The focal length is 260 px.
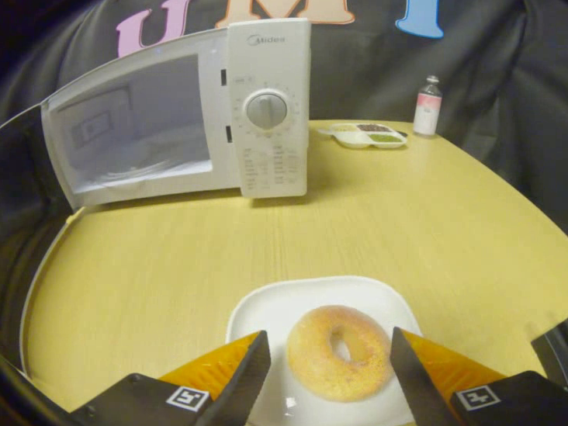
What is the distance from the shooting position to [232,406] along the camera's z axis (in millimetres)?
71

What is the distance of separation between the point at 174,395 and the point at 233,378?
0.032 meters

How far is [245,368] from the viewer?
98 mm

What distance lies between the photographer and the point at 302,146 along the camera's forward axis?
0.263m

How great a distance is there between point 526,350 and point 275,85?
0.367m

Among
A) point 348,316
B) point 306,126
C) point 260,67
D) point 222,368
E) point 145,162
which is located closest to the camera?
point 222,368

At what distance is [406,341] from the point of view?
108mm

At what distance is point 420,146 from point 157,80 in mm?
704

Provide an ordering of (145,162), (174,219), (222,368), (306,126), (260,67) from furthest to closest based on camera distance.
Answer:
(145,162) > (174,219) > (306,126) > (260,67) > (222,368)

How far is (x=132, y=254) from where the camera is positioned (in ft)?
0.842

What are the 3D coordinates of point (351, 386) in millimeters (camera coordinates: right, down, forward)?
(34, 114, 108)

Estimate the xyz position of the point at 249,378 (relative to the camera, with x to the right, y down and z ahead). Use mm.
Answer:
(-22, 91, 98)

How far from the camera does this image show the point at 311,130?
1.832 ft

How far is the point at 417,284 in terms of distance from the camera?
0.190 meters

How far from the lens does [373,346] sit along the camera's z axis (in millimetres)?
130

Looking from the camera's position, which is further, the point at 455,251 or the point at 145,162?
the point at 145,162

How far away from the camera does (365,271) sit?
21.1cm

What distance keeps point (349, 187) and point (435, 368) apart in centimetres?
28.9

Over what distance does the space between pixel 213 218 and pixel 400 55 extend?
679 mm

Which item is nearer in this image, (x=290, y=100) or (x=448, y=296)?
(x=448, y=296)

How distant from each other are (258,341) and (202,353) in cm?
6.7

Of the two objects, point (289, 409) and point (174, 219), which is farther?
point (174, 219)

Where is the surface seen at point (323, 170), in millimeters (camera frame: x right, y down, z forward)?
(60, -77, 386)
